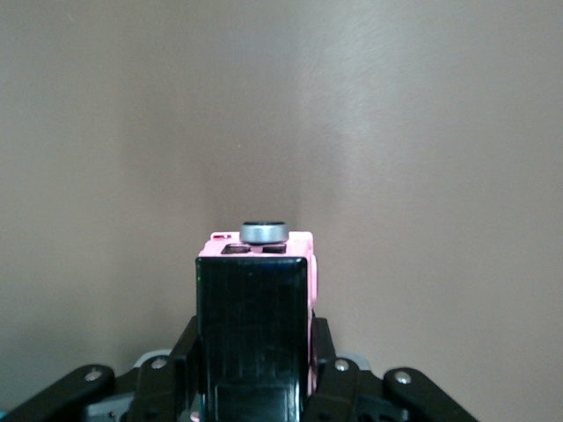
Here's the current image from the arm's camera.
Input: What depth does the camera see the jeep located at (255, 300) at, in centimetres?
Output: about 12.4 cm
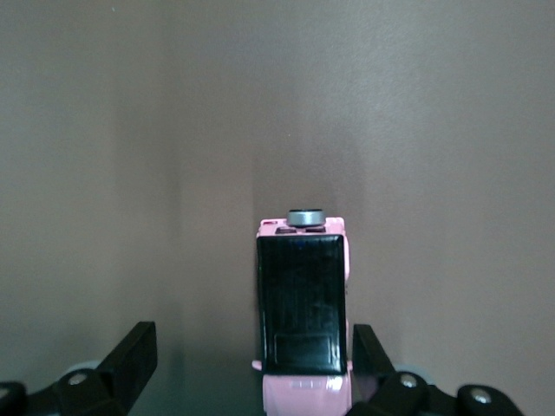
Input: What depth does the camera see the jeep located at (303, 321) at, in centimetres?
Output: about 16.1 cm
